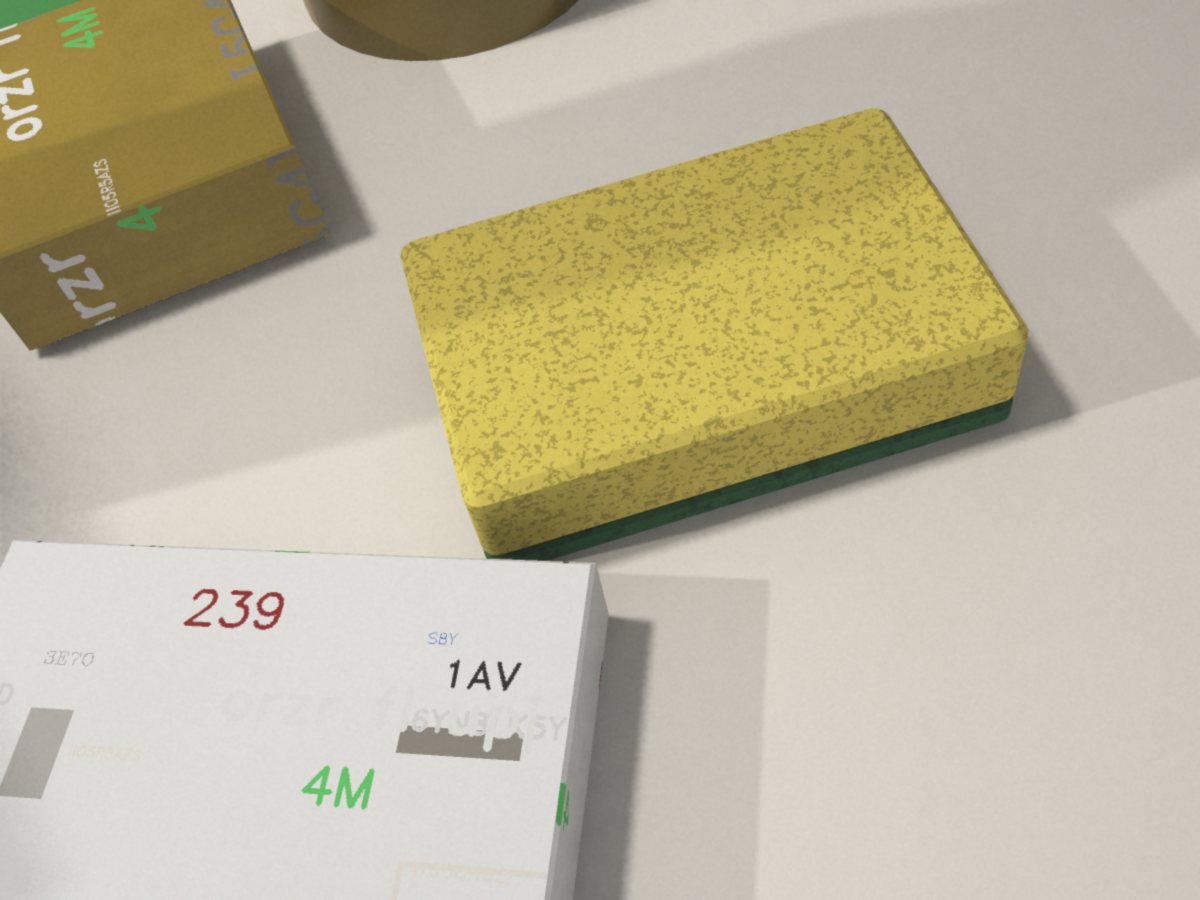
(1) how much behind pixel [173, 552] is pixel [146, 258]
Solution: 0.054 meters
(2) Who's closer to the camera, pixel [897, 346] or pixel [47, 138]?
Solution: Pixel [897, 346]
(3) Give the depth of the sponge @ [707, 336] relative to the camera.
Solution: 0.241 meters
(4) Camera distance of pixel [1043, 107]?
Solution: 0.304 meters
